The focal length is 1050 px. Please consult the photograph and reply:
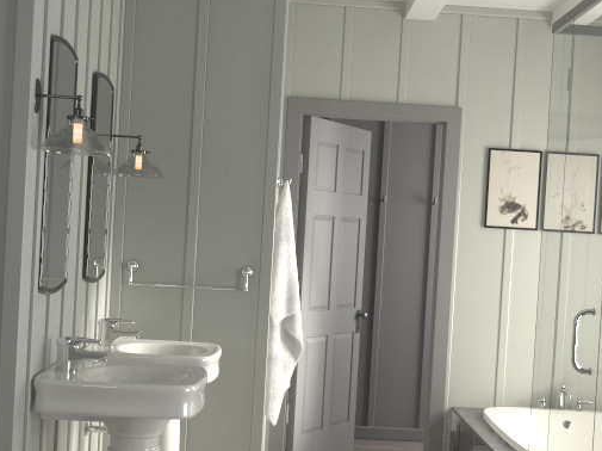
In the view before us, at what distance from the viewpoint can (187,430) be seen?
5.04 m

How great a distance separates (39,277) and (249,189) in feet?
5.65

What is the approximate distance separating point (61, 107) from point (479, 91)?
308cm

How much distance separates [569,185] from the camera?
4.03 metres

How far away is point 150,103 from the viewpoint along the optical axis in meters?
5.05

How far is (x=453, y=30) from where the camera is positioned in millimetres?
6101

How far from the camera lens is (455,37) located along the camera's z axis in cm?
610

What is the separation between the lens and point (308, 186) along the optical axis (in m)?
6.12

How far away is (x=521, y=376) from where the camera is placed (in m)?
6.09

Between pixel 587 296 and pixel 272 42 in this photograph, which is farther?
pixel 272 42

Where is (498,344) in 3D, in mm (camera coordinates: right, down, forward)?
(1152, 690, 6084)

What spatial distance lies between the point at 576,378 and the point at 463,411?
2252 mm

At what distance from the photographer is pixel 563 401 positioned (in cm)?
392

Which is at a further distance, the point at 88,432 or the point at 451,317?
the point at 451,317

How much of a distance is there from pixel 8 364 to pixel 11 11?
108cm

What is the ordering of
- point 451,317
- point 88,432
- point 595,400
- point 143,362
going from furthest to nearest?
1. point 451,317
2. point 88,432
3. point 143,362
4. point 595,400

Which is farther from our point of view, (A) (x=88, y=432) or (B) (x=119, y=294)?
(B) (x=119, y=294)

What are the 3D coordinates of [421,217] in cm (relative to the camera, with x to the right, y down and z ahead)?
(85, -5, 740)

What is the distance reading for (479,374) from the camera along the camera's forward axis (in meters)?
6.09

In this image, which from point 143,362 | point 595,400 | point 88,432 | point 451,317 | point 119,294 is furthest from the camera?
point 451,317

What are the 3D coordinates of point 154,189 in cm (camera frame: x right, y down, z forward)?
(-70, -17, 505)

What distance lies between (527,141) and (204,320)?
2.27 metres

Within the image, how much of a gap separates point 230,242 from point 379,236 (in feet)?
8.17
